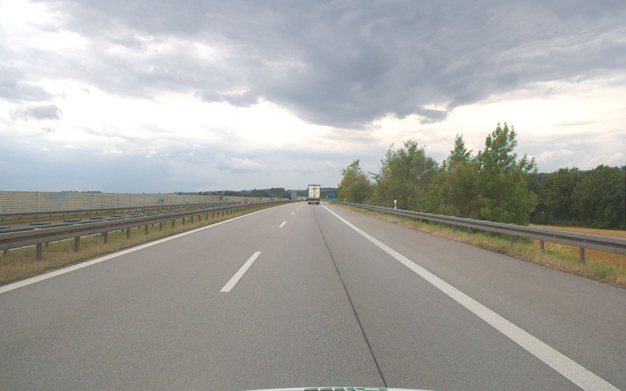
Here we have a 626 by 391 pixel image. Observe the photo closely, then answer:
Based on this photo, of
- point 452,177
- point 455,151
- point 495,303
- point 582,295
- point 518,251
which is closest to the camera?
point 495,303

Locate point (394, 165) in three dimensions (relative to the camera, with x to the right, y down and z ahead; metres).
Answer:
(6.78, -2.24, 46.39)

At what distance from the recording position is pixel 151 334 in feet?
18.9

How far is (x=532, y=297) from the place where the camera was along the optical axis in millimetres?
8142

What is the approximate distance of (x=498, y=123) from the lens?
33967 mm

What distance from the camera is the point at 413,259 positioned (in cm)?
1276

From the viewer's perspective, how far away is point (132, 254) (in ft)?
44.1

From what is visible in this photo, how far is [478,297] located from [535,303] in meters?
0.85

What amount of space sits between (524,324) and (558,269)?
5.43m

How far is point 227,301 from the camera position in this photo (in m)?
7.56

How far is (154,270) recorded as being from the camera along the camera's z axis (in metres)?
10.6

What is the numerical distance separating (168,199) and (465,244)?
216 ft

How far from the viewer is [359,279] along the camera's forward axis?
9.68 metres

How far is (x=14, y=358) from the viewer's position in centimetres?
489

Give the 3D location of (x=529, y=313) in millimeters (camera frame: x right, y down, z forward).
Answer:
(2811, 1533, 6983)

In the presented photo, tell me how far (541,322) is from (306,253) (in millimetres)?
8172

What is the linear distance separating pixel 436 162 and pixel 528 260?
1415 inches

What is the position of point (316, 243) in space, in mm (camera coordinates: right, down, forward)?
(-51, 1569, 16846)

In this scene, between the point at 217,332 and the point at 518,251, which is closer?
the point at 217,332

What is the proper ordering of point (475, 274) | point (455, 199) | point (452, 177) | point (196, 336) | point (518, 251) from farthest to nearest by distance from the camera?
point (455, 199), point (452, 177), point (518, 251), point (475, 274), point (196, 336)

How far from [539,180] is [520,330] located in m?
26.9

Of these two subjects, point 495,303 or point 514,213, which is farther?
point 514,213

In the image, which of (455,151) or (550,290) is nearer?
(550,290)
